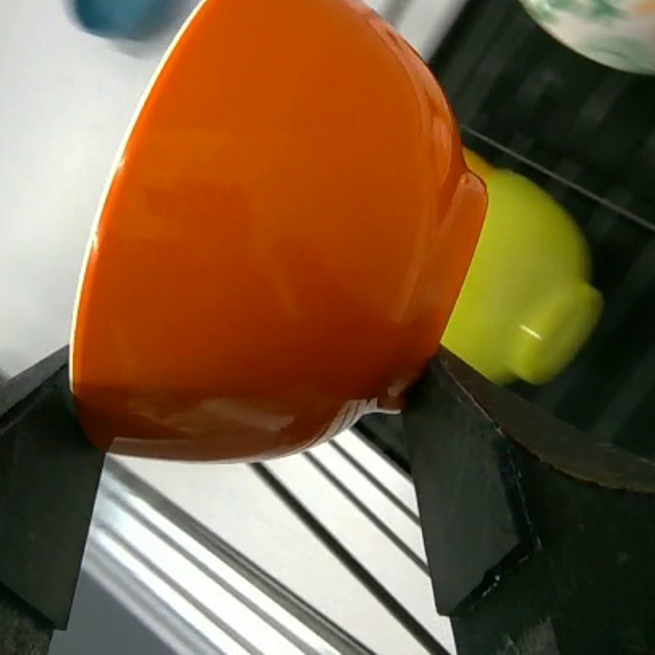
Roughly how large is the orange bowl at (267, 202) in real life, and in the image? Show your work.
Real span ≈ 9.0 cm
Opposite edges: (199, 459), (372, 9)
Apparent span = √((372 − 199)² + (459 − 9)²) = 482 px
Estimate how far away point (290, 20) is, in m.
0.108
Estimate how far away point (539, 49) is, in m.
0.385
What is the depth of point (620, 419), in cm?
32.8
